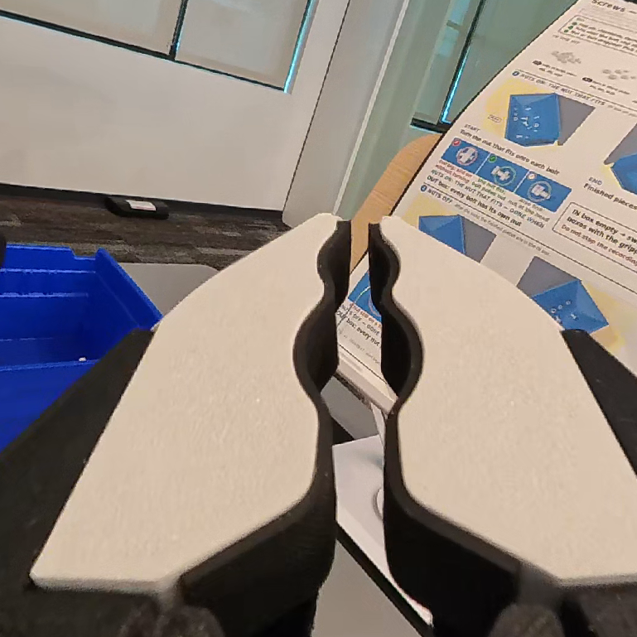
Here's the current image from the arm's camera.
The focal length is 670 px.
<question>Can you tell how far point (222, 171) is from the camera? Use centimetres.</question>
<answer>Point (222, 171) sits about 367 centimetres away.</answer>
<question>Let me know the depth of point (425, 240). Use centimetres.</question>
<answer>Point (425, 240) sits about 12 centimetres away.</answer>
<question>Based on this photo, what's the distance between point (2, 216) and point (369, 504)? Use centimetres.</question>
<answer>Looks like 264 centimetres.</answer>
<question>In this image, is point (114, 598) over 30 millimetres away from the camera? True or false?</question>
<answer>True.</answer>
